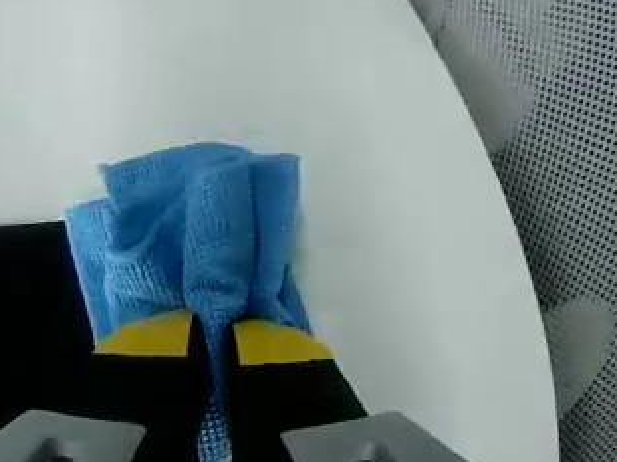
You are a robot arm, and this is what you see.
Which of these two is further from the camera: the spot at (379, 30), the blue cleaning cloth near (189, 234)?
the spot at (379, 30)
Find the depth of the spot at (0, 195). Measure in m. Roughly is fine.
0.13 meters
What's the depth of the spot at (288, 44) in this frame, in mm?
180 millimeters
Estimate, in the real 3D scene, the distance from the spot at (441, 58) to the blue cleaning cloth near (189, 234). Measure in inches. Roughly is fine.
7 inches
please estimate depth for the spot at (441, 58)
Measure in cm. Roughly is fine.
21 centimeters
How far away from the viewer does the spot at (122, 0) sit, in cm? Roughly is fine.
17 centimeters
